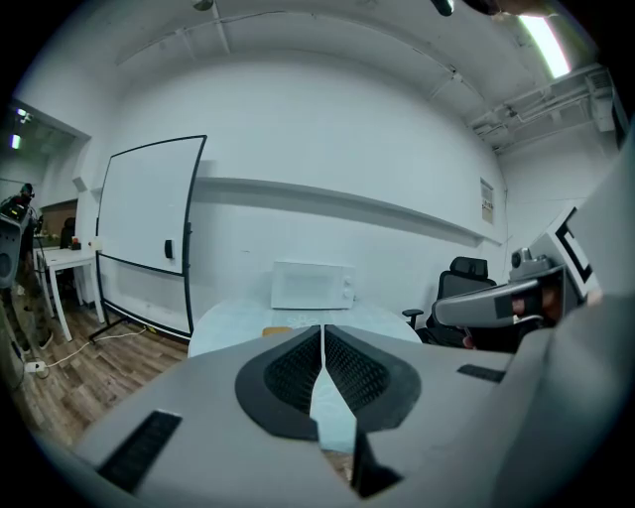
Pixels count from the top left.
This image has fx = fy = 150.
Give the 3D distance separating point [184, 195] and point [340, 323].
112.9 cm
I'm trying to tell which is farther from the camera, point [441, 333] or point [340, 323].
point [441, 333]
Please tell me the depth of point [242, 188] as seen from the camera.
101.3 cm
What is the distance between the camera and point [406, 127]?
102.5 cm
what's the real distance point [406, 127] to point [455, 273]
142.1 cm
How do point [288, 165] and point [455, 273] compare, which is closer to the camera?
point [288, 165]
